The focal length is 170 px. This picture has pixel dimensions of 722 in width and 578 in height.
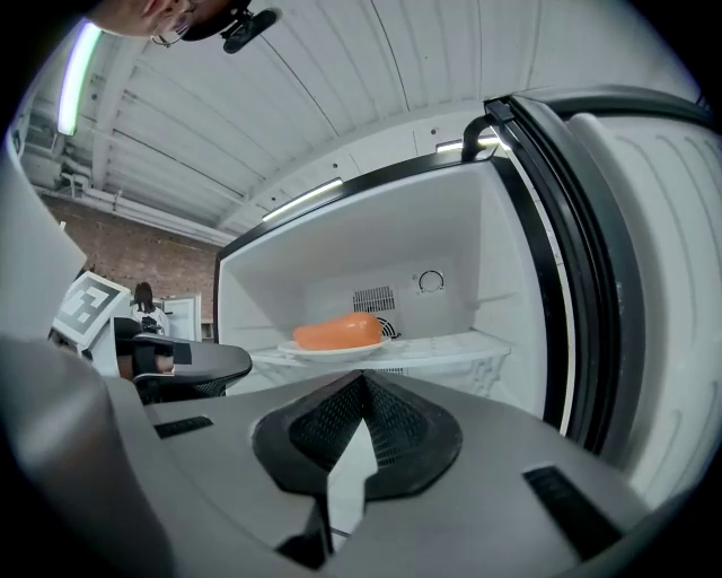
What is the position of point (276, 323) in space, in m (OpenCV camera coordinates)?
(-0.168, 0.071, 0.312)

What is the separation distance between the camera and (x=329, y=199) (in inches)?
6.09

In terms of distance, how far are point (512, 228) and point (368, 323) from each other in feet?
0.51

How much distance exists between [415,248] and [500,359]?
186 millimetres

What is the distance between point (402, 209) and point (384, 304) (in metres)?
0.21

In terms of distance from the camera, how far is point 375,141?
1317 mm

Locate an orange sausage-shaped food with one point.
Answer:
[336,333]

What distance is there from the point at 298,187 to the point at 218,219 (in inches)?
59.06

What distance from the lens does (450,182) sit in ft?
0.40

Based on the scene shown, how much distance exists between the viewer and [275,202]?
2190 mm

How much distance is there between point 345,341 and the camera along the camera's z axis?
0.19 meters

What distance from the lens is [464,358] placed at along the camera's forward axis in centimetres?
13.0

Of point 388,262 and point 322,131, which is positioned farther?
point 322,131

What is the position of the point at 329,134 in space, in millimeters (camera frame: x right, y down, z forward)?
(-319, -1517, 1348)

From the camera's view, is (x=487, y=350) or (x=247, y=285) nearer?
(x=487, y=350)

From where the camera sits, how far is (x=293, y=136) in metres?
1.29

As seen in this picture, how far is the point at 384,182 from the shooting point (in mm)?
136

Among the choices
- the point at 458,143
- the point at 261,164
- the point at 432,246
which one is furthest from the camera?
the point at 261,164
